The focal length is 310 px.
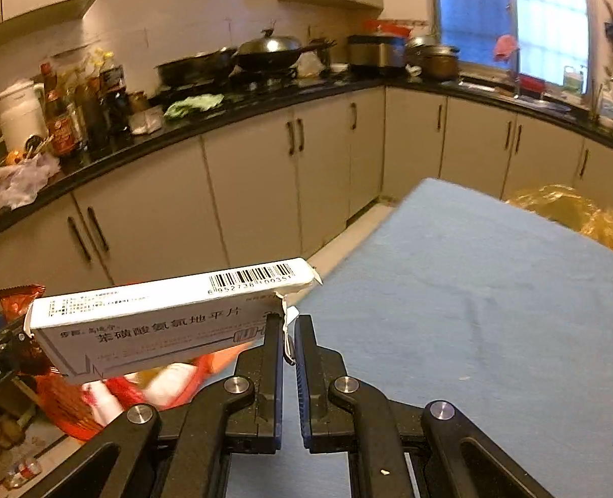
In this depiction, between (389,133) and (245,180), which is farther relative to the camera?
(389,133)

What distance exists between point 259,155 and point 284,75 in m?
0.508

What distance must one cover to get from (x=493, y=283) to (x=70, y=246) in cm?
84.1

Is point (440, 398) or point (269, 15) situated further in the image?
point (269, 15)

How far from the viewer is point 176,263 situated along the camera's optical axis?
2.909ft

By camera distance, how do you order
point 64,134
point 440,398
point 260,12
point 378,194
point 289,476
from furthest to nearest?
point 378,194, point 260,12, point 64,134, point 440,398, point 289,476

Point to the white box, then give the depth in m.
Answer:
(167, 323), 0.100 m

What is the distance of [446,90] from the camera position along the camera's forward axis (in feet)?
4.182

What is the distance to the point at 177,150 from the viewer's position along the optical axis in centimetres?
74.9

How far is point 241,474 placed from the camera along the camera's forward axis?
174 millimetres

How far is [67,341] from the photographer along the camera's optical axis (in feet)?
0.264

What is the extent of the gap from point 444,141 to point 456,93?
267 mm

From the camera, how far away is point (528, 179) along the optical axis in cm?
120.2

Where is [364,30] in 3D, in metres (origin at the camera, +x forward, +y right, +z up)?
(1.663, 0.418, 1.444)

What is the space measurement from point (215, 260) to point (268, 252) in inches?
10.48

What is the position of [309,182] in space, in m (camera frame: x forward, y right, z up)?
(1.265, 0.015, 0.275)

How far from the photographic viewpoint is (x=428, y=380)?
23.3 centimetres

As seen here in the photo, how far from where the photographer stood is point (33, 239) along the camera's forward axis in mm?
506
